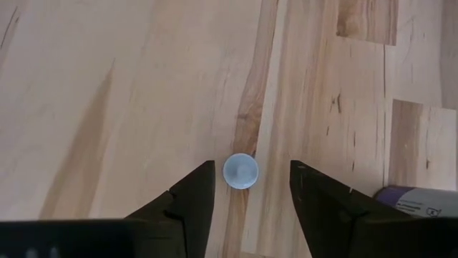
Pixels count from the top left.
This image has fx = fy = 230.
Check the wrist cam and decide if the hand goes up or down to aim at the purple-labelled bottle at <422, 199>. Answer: down
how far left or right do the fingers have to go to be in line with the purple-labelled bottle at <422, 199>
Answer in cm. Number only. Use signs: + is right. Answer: 8.3
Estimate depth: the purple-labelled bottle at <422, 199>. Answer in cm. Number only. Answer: 11.5
